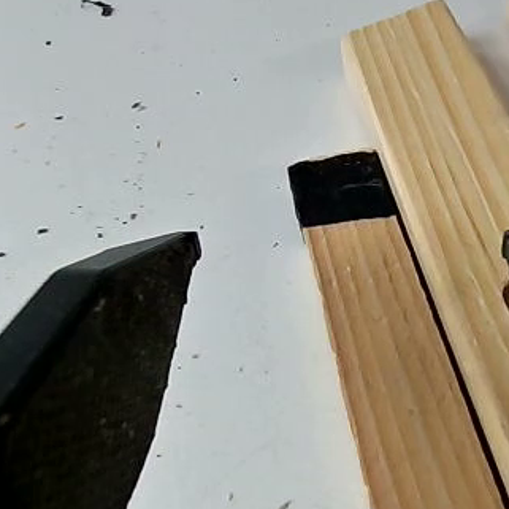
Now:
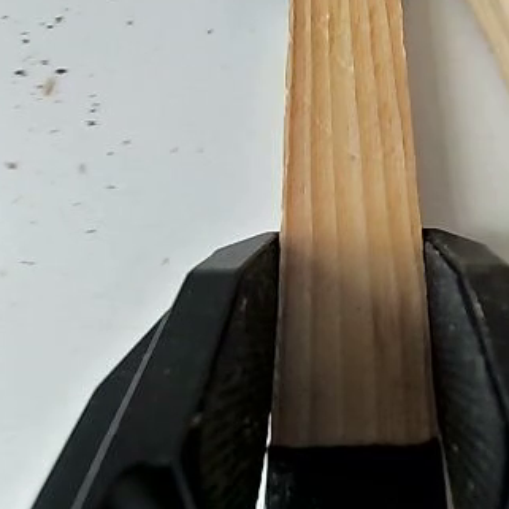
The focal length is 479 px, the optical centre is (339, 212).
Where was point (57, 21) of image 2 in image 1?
[132, 218]
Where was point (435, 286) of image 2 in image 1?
on the gripper
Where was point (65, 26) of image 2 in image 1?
[139, 223]
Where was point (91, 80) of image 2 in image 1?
hidden
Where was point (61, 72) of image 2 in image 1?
hidden
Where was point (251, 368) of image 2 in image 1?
on the gripper
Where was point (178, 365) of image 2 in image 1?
on the gripper
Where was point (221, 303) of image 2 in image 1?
on the gripper
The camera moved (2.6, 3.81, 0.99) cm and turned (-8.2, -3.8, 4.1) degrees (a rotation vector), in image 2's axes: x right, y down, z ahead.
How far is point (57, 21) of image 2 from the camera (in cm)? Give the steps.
In image 1: (132, 218)
Lens distortion: small
Without the rotation = (132, 218) rotated by (8.2, 3.8, -4.1) degrees = (166, 163)
Disparity in y = 163 − 21 = 142 px
Pixels from centre = 163 − 212 = -49 px
Depth = (focal length × move down − pixels from centre × move ahead) ÷ disparity = (479 × 3.81 − (-49) × 0.99) ÷ 142 = (1824.99 − (-48.51)) ÷ 142 = 1873.5 ÷ 142 = 13.2 cm
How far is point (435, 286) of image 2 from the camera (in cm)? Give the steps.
In image 1: it moves with the camera, so can't triangulate
Estimated depth ≈ 8.3 cm
